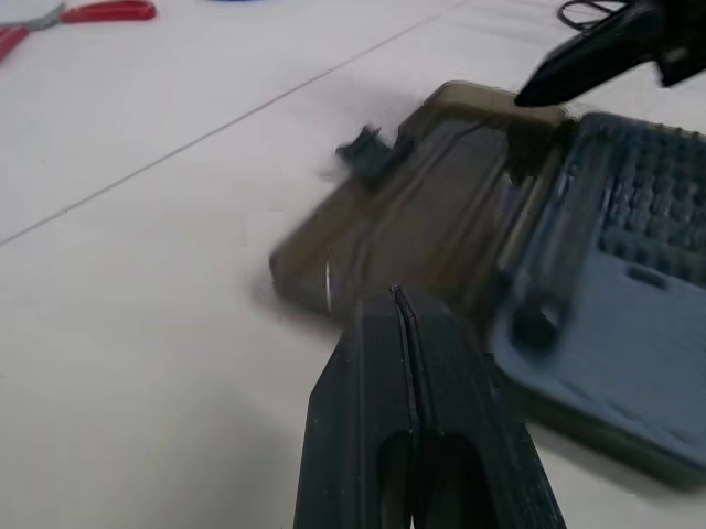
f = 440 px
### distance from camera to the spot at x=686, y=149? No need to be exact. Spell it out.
twenty-two centimetres

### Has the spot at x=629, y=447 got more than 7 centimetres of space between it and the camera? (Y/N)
Y

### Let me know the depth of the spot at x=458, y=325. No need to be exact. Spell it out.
seven centimetres

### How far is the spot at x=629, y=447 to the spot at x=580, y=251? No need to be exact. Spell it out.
eight centimetres

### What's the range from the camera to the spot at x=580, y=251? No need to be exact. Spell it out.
seventeen centimetres

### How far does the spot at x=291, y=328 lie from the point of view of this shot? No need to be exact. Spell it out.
sixteen centimetres

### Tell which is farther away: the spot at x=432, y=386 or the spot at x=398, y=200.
the spot at x=398, y=200

